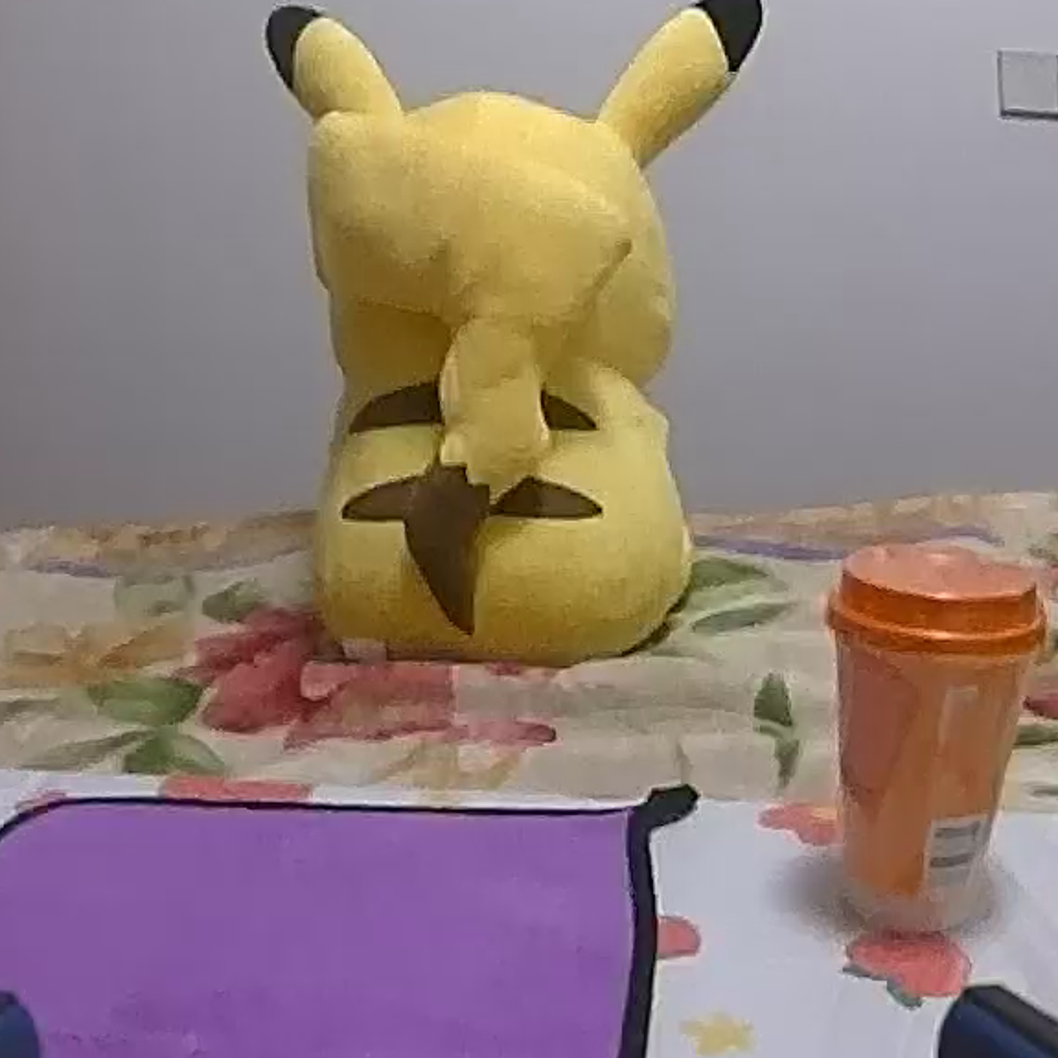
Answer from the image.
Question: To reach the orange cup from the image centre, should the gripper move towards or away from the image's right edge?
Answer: towards

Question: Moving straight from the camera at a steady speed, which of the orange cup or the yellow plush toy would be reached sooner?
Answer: the orange cup

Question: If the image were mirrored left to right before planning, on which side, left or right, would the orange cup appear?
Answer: left

